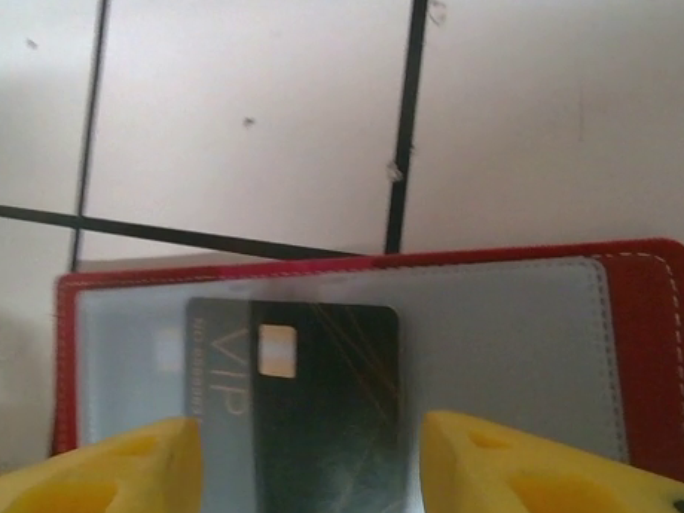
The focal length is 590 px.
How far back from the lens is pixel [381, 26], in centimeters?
Approximately 13.1 centimeters.
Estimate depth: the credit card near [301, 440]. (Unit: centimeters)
Its depth is about 13.3 centimeters.
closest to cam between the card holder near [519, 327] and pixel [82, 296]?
Pretty sure it's the card holder near [519, 327].
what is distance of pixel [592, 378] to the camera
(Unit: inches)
Around 4.4 inches.
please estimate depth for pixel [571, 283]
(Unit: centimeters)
It's 11.5 centimeters away.
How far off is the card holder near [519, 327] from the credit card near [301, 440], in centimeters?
Around 5.4 centimeters, point to point.
